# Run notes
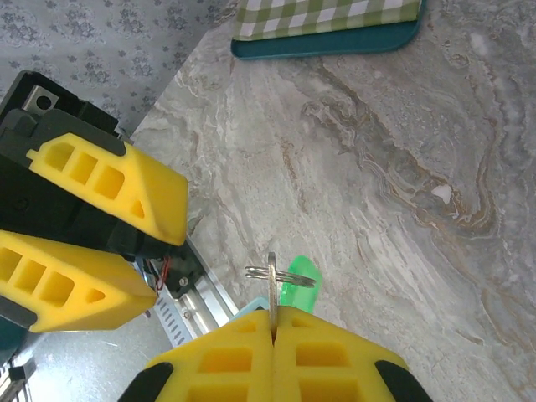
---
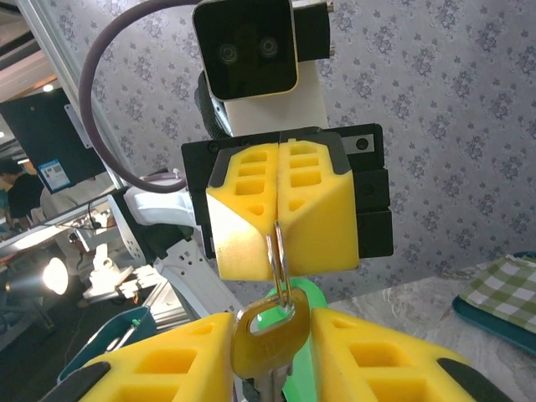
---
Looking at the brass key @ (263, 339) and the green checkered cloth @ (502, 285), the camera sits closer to the brass key.
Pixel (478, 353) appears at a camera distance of 496 mm.
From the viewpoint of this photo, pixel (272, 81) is 156 mm away.
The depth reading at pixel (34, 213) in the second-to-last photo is 148 mm.
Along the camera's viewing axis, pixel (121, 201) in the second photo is 440 mm out.
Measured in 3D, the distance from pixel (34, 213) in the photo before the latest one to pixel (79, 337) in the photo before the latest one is 598 mm.
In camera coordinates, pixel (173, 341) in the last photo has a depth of 73 mm.
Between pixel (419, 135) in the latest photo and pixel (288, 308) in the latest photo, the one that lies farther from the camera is pixel (419, 135) in the latest photo.
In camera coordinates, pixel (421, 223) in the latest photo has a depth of 722 mm.
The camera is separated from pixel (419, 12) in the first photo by 404 mm.
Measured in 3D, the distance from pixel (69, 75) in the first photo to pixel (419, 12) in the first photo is 583 mm.
